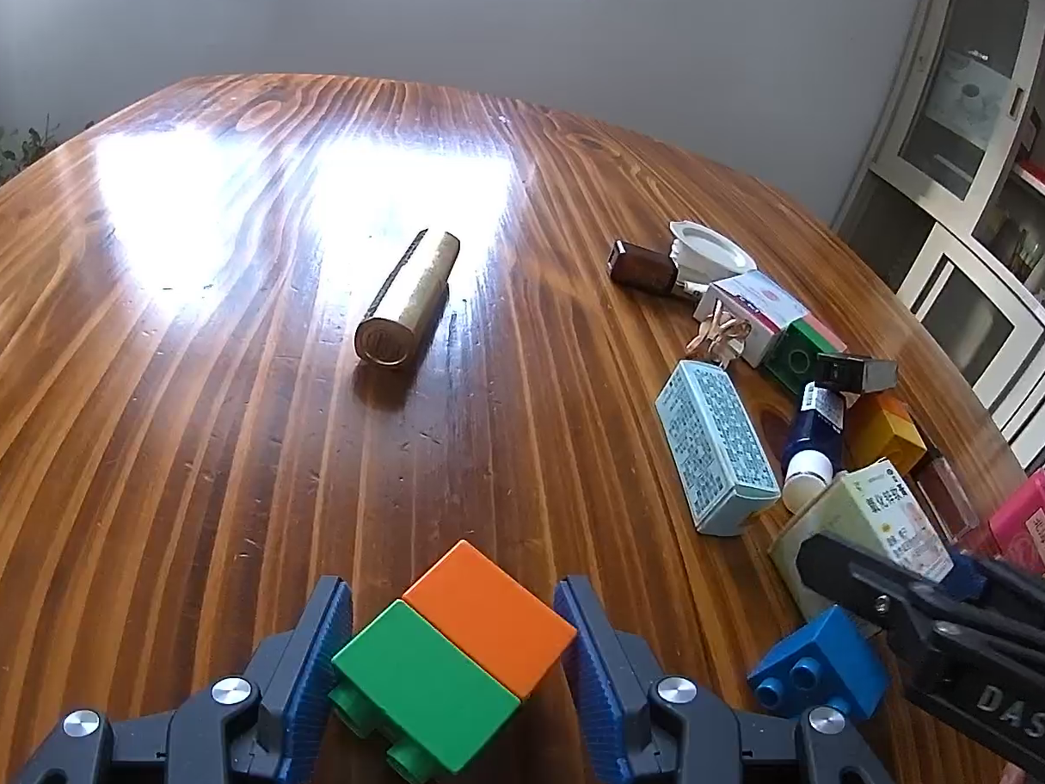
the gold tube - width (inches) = 0.9
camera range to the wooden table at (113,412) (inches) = 6.1
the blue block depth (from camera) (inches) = 4.2
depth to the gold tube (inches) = 7.4
